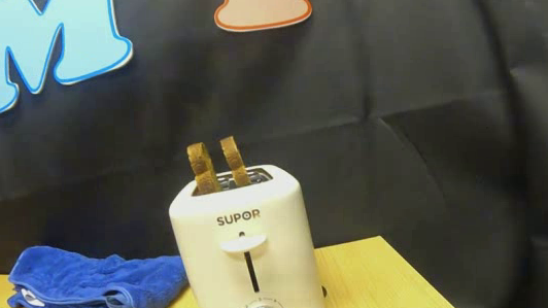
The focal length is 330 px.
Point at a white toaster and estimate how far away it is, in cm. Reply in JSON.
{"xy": [241, 227], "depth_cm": 25.5}
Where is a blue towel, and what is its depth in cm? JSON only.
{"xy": [71, 286], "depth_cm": 39.1}
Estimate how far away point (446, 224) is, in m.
0.431
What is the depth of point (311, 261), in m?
0.278
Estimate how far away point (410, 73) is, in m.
0.435
